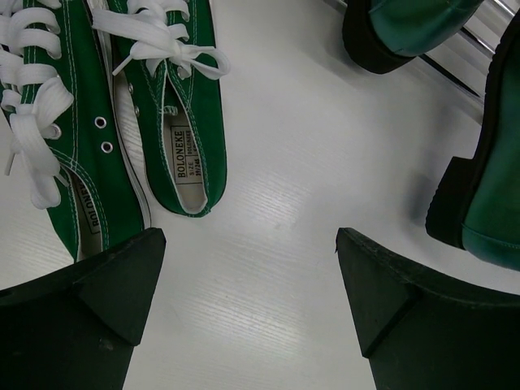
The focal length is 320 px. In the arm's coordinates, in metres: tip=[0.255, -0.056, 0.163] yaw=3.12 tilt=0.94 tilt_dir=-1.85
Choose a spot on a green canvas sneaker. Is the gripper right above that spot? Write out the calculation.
Green canvas sneaker: pixel (53, 75)
Spot straight below the gripper: (201, 218)
Gap right in the image ≈ -0.099 m
Gap up in the image ≈ 0.091 m
Image right, in the arm's axes = (cos(yaw), sin(yaw)) = (cos(3.12), sin(3.12)) = (-1.000, 0.022)
Image up, in the arm's axes = (-sin(yaw), cos(yaw)) = (-0.022, -1.000)
Move = gap right * image right + gap up * image up = -0.099 * (-1.000, 0.022) + 0.091 * (-0.022, -1.000) = (0.097, -0.093) m
Goal = tip + move = (0.255, -0.056) + (0.097, -0.093) = (0.352, -0.149) m
Distance to move = sqrt(0.097^2 + (-0.093)^2) = 0.134 m
Lined up (within 0.02 m)? 0.134 >= 0.02, so no
